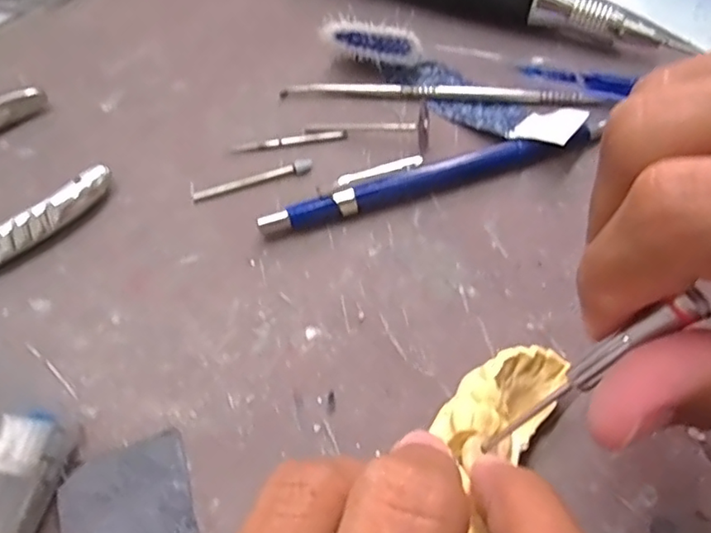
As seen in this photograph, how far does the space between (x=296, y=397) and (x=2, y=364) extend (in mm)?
87

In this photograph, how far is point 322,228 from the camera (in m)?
0.201

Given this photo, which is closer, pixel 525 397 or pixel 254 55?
pixel 525 397

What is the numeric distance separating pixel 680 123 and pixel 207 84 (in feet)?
0.613

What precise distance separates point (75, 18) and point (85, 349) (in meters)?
0.156

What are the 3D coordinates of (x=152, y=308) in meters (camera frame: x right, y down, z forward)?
(-0.063, 0.013, 0.189)

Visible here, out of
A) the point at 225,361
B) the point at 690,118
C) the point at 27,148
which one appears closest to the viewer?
the point at 690,118

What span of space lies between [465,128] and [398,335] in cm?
8.7

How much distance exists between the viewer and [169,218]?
0.206m

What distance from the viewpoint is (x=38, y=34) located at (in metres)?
0.255

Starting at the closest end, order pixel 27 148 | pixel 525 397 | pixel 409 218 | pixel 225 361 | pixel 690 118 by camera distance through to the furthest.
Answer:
pixel 690 118, pixel 525 397, pixel 225 361, pixel 409 218, pixel 27 148

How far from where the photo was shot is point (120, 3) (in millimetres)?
264

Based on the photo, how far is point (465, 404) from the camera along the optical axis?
14.4cm

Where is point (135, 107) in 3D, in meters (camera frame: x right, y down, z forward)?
(-0.084, -0.061, 0.233)

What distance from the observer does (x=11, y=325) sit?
0.617ft

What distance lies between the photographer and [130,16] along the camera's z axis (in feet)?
0.852

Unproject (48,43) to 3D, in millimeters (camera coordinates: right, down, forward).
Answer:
(-126, -92, 251)

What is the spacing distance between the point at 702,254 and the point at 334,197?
4.95 inches

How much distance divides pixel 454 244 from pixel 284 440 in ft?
0.270

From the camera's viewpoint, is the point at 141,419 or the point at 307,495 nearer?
the point at 307,495

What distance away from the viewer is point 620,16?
0.743 feet

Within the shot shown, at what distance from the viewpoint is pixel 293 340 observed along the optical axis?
0.182 metres

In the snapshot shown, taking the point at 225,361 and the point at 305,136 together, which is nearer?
the point at 225,361
